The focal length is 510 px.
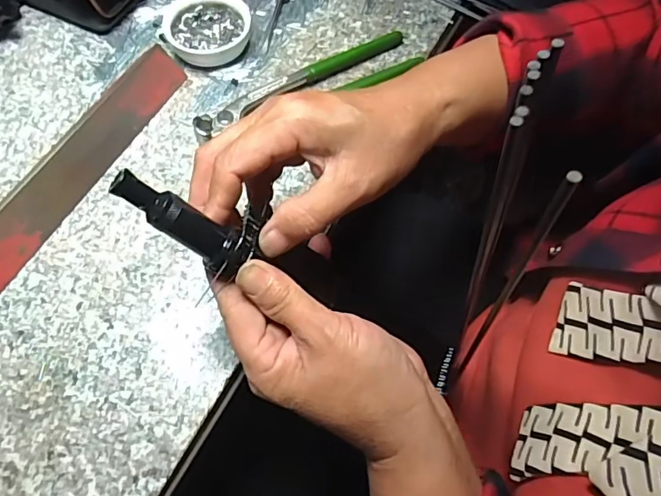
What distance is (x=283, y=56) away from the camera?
1.429 feet

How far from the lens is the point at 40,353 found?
31.4cm

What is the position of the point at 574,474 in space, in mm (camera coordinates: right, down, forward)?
(106, 98, 237)

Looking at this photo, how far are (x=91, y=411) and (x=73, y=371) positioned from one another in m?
0.029

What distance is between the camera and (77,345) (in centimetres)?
31.8

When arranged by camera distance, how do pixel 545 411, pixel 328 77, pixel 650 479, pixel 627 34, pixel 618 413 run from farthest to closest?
pixel 328 77, pixel 627 34, pixel 545 411, pixel 618 413, pixel 650 479

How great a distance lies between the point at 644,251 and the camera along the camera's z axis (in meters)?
0.261

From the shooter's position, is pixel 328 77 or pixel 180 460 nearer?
pixel 180 460

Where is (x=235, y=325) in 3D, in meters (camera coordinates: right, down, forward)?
(-0.048, 0.038, 0.253)

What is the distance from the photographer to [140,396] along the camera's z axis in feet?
1.010

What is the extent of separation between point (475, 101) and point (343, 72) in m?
0.180

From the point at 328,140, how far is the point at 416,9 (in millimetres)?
300

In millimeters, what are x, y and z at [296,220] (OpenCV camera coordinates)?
(-17, -14, 243)

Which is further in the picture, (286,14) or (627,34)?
(286,14)

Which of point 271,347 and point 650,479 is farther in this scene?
point 271,347

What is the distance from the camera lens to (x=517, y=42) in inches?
11.45

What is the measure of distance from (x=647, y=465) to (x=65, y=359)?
1.002 ft

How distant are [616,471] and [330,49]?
368mm

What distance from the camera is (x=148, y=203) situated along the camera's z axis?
224 millimetres

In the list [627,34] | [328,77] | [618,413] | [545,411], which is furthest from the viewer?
[328,77]

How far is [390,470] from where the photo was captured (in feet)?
0.795

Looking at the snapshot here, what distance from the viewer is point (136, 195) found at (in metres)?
0.222
